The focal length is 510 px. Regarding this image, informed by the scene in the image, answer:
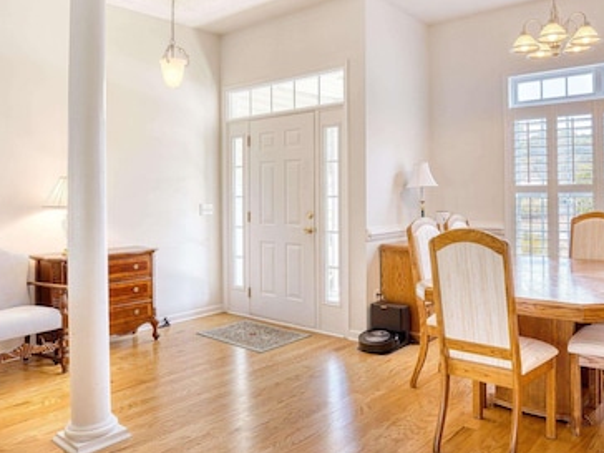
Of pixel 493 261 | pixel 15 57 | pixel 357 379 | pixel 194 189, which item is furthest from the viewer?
pixel 194 189

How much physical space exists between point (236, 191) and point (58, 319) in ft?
7.36

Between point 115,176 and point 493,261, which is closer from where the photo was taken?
point 493,261

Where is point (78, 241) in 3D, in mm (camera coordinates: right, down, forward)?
(-1111, 67, 2702)

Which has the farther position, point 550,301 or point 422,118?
point 422,118

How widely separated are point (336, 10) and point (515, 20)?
5.61 ft

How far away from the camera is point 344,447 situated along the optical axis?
2.64m

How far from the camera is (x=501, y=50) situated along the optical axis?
15.4 ft

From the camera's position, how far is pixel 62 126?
466cm

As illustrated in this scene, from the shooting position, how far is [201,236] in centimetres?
562

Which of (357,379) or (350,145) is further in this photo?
(350,145)

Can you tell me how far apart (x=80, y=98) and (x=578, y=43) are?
112 inches

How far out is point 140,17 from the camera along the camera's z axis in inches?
198

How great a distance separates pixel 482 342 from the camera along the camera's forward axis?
2410 millimetres

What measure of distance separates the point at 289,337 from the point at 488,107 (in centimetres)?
287

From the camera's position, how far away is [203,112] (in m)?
5.55

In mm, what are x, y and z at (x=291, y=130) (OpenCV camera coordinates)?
(-94, -947, 4995)

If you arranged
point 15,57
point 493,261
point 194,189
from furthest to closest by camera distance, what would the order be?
point 194,189 > point 15,57 > point 493,261

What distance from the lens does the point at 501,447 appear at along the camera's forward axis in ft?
8.35

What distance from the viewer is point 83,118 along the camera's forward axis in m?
2.67

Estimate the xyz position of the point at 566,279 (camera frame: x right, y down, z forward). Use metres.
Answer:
(1.52, 0.30, 2.86)

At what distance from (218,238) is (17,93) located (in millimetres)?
2319

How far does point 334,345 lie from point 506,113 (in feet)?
8.77
